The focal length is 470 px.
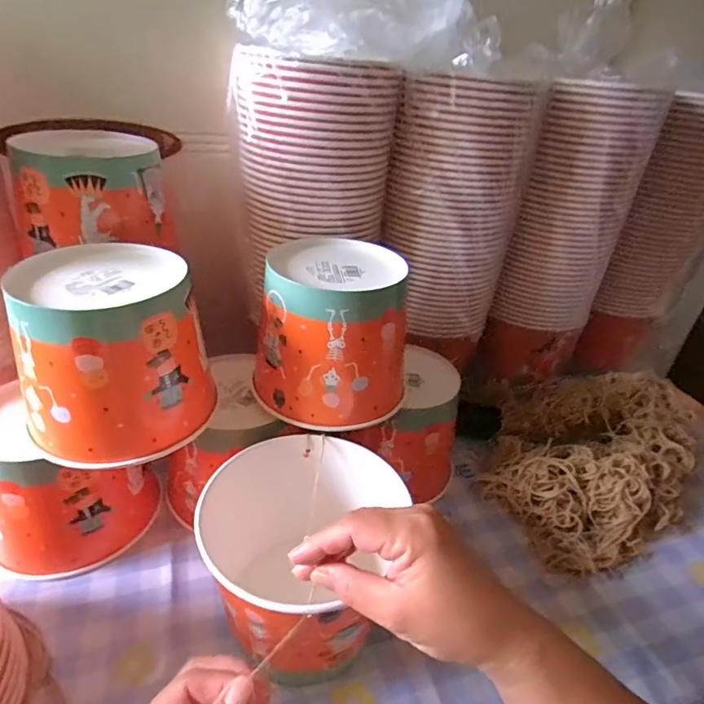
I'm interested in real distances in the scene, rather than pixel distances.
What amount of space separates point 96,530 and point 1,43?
61.0cm

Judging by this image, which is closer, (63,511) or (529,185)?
(63,511)

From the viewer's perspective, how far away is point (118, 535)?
46.1cm

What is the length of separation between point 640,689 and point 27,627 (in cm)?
52.2

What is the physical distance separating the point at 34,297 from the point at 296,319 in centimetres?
19.5

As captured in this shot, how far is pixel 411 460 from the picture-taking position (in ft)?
1.68

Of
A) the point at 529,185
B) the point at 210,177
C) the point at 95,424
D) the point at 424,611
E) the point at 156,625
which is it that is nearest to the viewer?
the point at 424,611

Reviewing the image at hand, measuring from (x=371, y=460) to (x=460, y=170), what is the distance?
0.32m

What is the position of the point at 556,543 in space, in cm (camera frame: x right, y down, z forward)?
(21.9, 20.6, 50.9)

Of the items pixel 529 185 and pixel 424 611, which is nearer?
pixel 424 611

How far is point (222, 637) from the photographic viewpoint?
1.321ft

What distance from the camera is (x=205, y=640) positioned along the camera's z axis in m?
0.40

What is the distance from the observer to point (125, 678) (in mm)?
376

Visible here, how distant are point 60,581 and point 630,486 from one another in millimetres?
596

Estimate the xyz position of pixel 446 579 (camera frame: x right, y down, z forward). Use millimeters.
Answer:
(51, 123, 257)

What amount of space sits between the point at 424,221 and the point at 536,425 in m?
0.31

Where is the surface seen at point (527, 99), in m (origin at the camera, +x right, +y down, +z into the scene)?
(0.176, -0.254, 0.476)

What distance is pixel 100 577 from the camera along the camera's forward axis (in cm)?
45.4

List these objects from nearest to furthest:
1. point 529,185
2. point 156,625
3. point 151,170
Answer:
1. point 156,625
2. point 151,170
3. point 529,185

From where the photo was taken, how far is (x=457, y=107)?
0.48 metres

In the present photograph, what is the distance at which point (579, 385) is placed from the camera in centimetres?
66.7

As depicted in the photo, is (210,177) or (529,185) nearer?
(529,185)

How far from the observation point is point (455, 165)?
1.653ft
